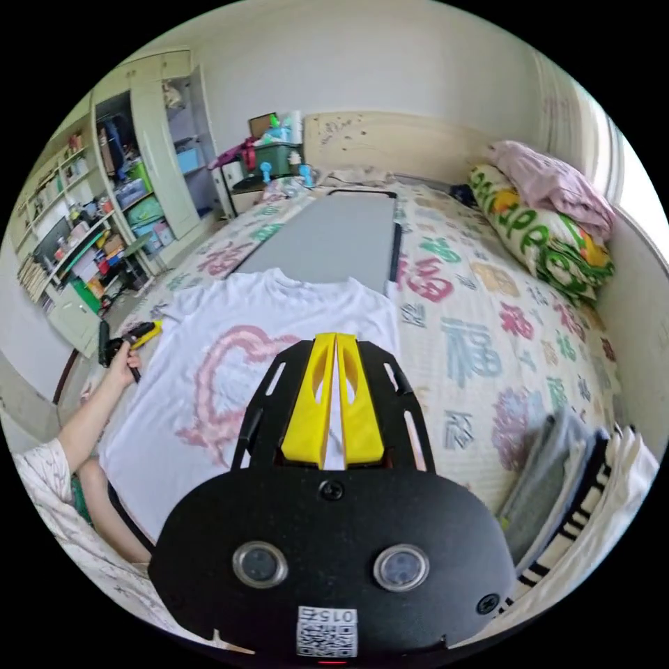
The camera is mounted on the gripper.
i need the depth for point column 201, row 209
2463 millimetres
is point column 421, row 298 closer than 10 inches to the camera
nope
